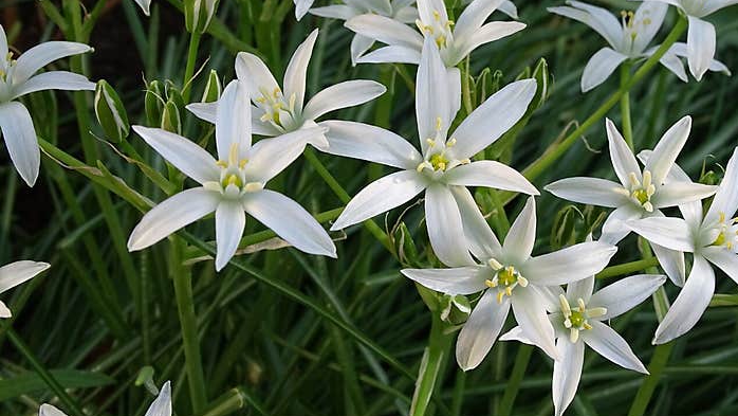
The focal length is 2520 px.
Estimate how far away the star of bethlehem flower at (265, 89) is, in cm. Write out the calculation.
Endpoints: (187, 107), (386, 89)
Real span ≈ 4.0 cm
Span in the image = √((386 - 187)² + (107 - 89)²) = 200 px
Depth = focal length × real span / span in the image = 2520 × 4.0 / 200 = 50.4 cm
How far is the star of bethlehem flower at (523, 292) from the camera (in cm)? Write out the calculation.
Endpoints: (536, 215), (456, 352)
Real span ≈ 3.0 cm
Span in the image = √((536 - 456)² + (352 - 215)²) = 159 px
Depth = focal length × real span / span in the image = 2520 × 3.0 / 159 = 47.5 cm
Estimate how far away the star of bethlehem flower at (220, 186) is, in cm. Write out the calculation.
Endpoints: (127, 246), (336, 246)
Real span ≈ 4.0 cm
Span in the image = 336 - 127 = 209 px
Depth = focal length × real span / span in the image = 2520 × 4.0 / 209 = 48.2 cm
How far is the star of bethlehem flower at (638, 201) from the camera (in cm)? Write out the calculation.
Endpoints: (559, 180), (683, 285)
Real span ≈ 3.2 cm
Span in the image = √((683 - 559)² + (285 - 180)²) = 162 px
Depth = focal length × real span / span in the image = 2520 × 3.2 / 162 = 49.8 cm
